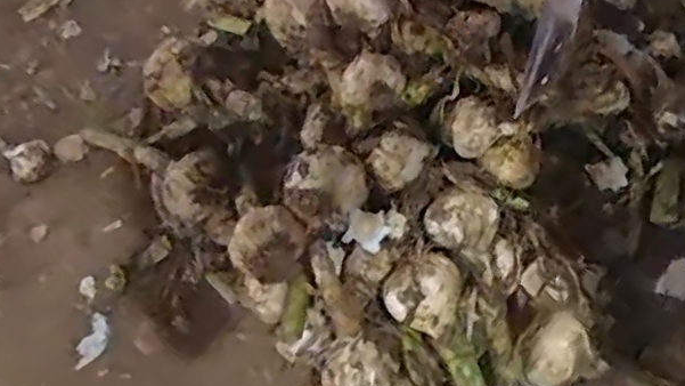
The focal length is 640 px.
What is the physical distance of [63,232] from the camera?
62.4cm

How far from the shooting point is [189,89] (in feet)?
1.859

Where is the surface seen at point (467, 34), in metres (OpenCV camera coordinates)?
(0.096, -0.120, 0.464)

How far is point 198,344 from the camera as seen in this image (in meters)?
0.588

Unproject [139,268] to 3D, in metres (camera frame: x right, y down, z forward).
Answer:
(-0.178, 0.065, 0.603)

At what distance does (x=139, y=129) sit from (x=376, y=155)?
0.827ft

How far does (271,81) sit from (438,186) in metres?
0.166

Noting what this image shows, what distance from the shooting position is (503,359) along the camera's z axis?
476mm

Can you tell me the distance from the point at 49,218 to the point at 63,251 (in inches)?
1.37

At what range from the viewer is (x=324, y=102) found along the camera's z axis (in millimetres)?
518

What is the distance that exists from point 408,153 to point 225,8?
269 mm

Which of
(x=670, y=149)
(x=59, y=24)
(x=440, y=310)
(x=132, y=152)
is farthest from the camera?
(x=59, y=24)

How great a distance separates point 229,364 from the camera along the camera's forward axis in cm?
58.2

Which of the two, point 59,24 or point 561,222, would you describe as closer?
point 561,222

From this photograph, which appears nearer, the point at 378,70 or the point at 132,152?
the point at 378,70

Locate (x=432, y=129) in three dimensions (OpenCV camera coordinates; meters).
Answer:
(0.076, -0.053, 0.521)

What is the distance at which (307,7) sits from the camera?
0.511 meters

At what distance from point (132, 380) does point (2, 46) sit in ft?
1.272

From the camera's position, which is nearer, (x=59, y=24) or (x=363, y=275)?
(x=363, y=275)

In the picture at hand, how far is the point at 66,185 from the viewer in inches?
24.83

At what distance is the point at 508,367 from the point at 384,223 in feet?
0.461

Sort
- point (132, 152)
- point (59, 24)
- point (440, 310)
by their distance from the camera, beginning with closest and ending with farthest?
point (440, 310) < point (132, 152) < point (59, 24)

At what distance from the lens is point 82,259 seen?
0.616 m
